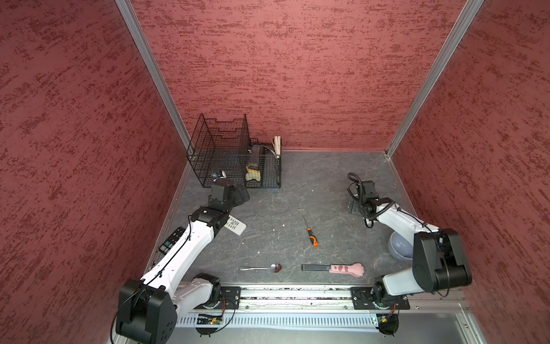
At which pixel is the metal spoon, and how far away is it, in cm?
(276, 267), 79.8 cm
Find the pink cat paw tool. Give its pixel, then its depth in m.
(357, 269), 0.794 m
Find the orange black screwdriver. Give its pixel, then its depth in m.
(313, 240), 0.869 m
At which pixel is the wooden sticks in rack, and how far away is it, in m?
(277, 142), 0.989 m
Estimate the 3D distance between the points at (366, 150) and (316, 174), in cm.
38.7
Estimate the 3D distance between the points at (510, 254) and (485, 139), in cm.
36.1
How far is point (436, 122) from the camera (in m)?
0.908
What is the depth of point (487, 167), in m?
0.683
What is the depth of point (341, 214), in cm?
98.0
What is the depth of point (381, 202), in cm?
65.6
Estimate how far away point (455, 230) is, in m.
0.471
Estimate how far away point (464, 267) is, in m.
0.446
